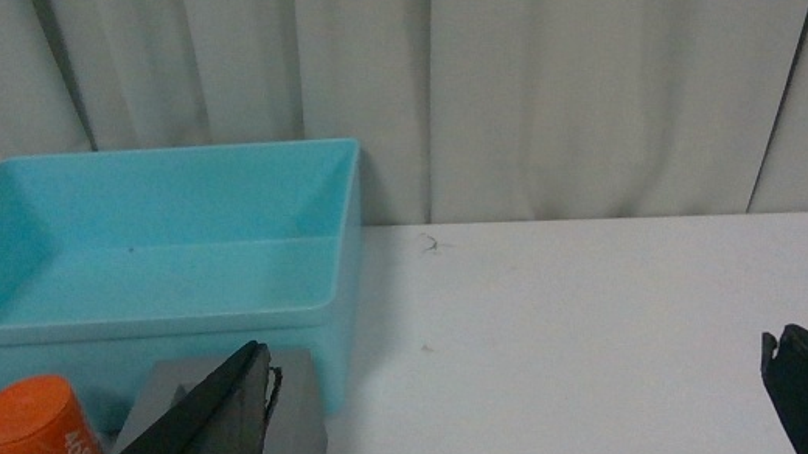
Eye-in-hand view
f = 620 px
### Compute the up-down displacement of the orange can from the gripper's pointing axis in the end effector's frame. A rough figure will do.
down 7 inches

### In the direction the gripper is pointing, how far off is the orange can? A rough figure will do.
5 inches

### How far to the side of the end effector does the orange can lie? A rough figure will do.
left 9 inches

